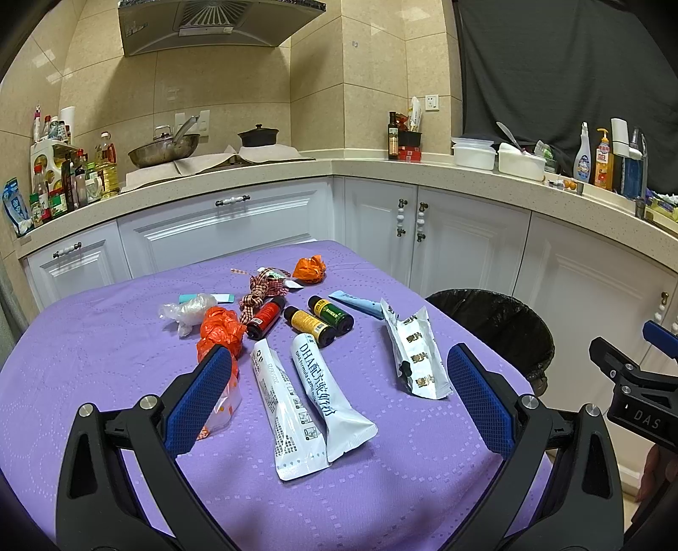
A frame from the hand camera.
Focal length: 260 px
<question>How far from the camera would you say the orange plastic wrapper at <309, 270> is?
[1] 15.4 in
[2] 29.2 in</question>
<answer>1</answer>
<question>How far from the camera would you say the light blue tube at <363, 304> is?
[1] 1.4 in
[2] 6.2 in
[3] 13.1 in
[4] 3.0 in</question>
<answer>3</answer>
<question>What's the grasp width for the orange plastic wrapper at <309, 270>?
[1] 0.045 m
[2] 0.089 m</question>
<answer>1</answer>
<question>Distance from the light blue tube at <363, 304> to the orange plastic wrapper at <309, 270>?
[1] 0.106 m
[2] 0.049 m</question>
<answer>1</answer>
